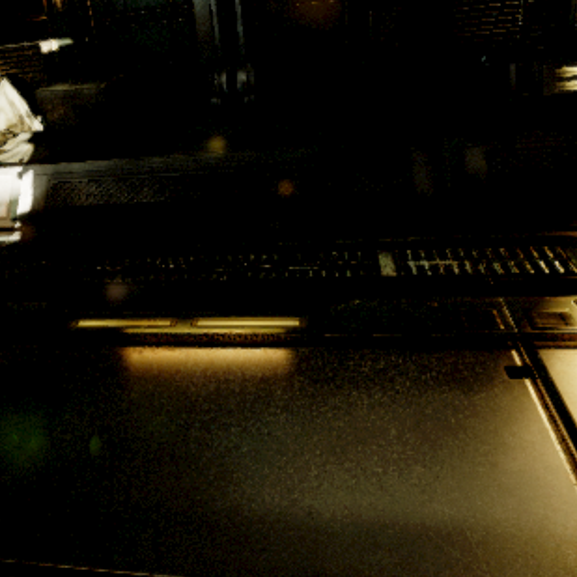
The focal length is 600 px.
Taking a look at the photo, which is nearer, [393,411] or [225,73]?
[393,411]

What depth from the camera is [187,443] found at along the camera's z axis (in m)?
2.89

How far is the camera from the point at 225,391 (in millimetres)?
3185

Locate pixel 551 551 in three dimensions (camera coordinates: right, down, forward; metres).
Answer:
(0.88, 0.90, 2.49)

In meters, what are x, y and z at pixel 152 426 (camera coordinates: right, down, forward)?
(-0.69, 0.67, 2.98)

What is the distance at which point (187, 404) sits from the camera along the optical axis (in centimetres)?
311

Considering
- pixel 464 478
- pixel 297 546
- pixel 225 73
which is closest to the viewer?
pixel 297 546

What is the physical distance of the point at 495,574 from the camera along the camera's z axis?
2.41 metres

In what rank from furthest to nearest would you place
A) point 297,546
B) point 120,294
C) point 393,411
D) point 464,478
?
point 120,294 > point 393,411 > point 464,478 > point 297,546

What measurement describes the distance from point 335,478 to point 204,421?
0.67 meters

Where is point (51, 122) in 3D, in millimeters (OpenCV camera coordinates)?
(-2431, -1695, 5615)

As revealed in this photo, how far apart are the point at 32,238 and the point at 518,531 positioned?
3.94 meters

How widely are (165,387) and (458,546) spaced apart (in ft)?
4.93

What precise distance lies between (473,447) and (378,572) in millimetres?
750

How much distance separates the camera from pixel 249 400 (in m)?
3.13

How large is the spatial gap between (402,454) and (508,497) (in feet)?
1.35

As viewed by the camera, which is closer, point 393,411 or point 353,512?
point 353,512

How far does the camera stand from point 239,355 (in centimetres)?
342

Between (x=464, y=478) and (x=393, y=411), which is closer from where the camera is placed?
(x=464, y=478)

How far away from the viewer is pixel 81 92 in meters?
5.37

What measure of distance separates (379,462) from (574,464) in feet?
2.47

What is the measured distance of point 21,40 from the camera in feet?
19.9

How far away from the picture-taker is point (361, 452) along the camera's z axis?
2.85 metres
